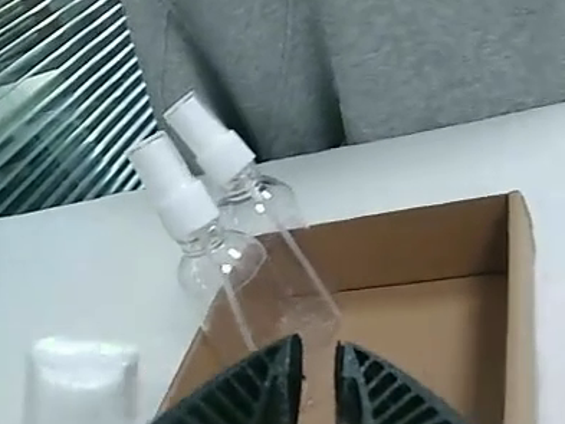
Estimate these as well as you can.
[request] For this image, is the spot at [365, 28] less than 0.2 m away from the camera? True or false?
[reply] false
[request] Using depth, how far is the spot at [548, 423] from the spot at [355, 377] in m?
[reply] approximately 0.193 m
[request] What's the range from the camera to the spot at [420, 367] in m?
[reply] approximately 0.323 m
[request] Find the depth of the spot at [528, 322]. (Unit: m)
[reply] approximately 0.271 m
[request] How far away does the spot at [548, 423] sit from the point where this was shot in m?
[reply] approximately 0.272 m
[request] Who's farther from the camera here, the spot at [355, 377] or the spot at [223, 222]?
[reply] the spot at [223, 222]
